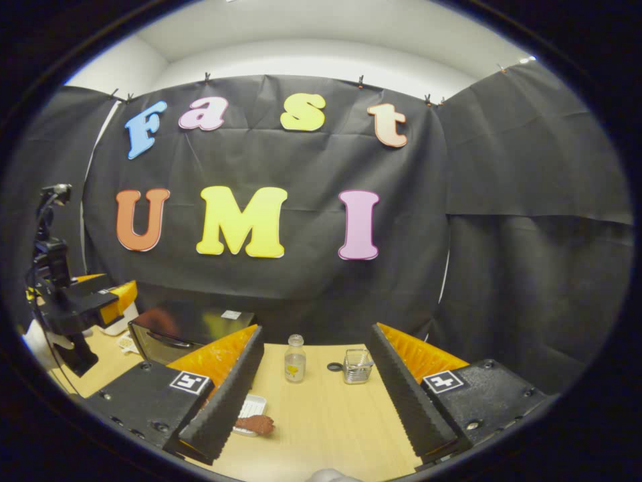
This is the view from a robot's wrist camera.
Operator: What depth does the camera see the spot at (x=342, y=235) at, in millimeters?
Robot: Its depth is about 827 millimeters.
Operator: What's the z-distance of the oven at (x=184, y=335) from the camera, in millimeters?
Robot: The oven at (x=184, y=335) sits about 416 millimeters away.
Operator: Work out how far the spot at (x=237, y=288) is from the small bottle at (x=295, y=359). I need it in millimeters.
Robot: roughly 421 millimeters
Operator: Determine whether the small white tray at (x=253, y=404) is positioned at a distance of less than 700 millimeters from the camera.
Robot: yes
